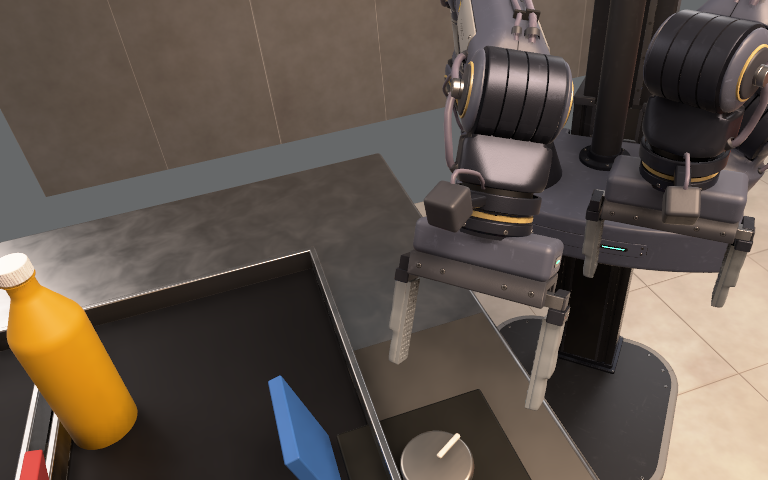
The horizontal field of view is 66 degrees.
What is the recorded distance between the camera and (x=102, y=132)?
288.7cm

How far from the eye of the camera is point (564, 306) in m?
0.442

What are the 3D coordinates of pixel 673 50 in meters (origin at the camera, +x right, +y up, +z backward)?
(0.219, 0.143, -0.449)

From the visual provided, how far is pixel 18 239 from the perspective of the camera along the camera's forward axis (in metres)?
1.081

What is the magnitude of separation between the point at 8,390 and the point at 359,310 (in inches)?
18.59

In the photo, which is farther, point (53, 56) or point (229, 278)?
point (53, 56)

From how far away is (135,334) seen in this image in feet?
2.760

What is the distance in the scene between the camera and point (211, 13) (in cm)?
273.7

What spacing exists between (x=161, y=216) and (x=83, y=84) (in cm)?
202.4

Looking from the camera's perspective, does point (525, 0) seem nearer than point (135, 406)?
Yes

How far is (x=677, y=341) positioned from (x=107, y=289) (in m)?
1.673

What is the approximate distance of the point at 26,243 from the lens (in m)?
1.068

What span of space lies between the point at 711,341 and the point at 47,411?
183.6 centimetres

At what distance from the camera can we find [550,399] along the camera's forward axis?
1.450 metres

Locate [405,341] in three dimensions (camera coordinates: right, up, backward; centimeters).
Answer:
(1.9, -8.9, -51.9)

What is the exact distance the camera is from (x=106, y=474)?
2.183ft

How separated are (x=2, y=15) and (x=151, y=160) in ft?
2.846

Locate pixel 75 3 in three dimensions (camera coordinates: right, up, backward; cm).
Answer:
(-132.3, 101.5, -255.1)

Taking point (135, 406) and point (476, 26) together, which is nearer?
point (476, 26)

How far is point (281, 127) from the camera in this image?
315.3cm

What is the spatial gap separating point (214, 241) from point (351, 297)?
0.966 feet

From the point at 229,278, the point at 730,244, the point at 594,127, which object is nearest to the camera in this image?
the point at 730,244

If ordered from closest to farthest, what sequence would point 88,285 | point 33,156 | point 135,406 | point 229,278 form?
point 135,406 < point 229,278 < point 88,285 < point 33,156
